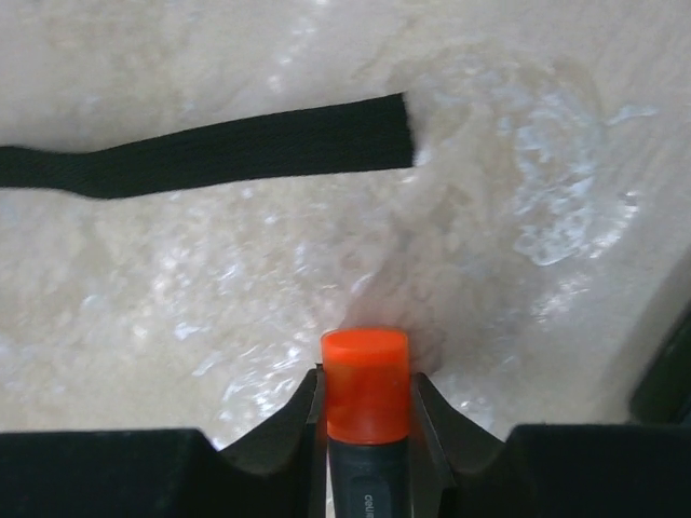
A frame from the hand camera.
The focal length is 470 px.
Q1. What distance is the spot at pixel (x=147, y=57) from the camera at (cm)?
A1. approximately 14.9 cm

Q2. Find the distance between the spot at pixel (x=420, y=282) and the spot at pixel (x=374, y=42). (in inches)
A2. approximately 2.8 in

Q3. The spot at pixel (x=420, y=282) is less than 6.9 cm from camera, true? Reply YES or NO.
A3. NO

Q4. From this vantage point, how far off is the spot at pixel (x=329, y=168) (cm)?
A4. approximately 14.4 cm

